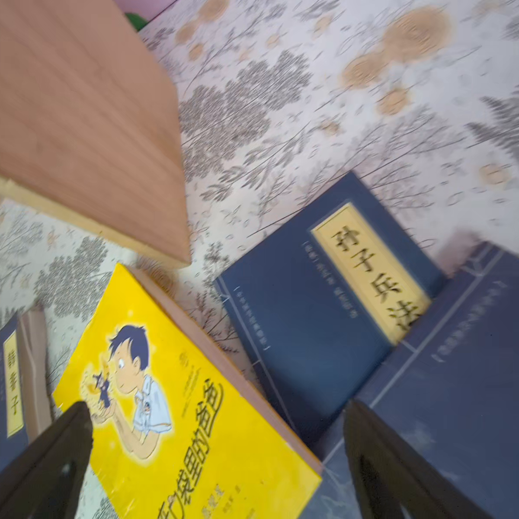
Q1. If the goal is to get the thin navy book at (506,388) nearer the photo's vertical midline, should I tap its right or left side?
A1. right

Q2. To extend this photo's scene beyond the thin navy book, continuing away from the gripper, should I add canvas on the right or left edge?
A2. right

